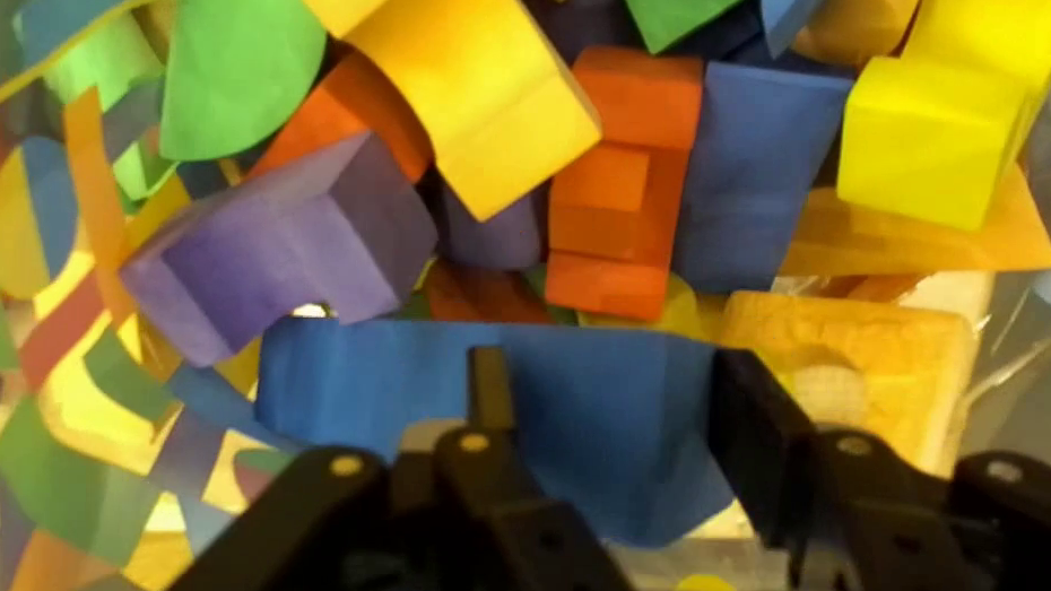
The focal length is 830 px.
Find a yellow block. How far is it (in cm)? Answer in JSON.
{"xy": [930, 121], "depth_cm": 19.5}
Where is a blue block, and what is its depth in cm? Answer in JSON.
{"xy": [769, 127], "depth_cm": 22.2}
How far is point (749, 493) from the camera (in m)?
0.149
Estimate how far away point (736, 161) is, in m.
0.230
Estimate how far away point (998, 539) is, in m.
0.113
